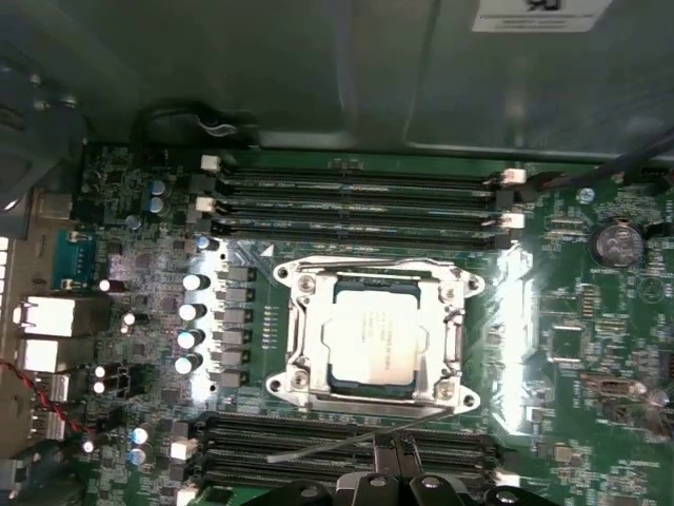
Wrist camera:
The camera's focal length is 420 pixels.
**Question:** What's the z-distance of pixel (424, 375) from the camera?
**Answer:** 0.195 m.

**Question:** What is the direct line distance between pixel (411, 329) and pixel (164, 227)?
**Answer:** 0.134 m.

**Question:** Report the depth value at pixel (170, 224).
**Answer:** 0.216 m.

**Question:** Estimate the distance from the camera to pixel (434, 382).
**Answer:** 0.195 m.

